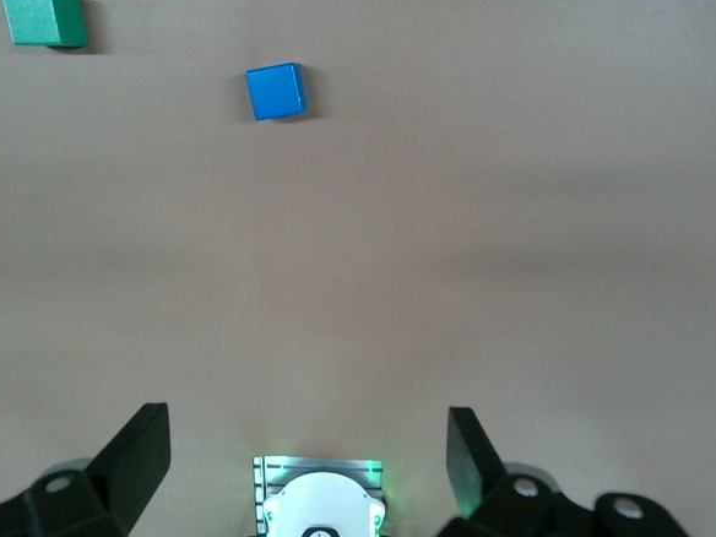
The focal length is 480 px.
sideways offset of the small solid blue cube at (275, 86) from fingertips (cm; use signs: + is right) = -5.6
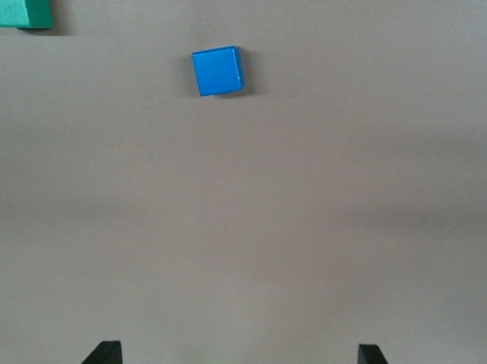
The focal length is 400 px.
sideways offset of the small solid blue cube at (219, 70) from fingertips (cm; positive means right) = -4.6
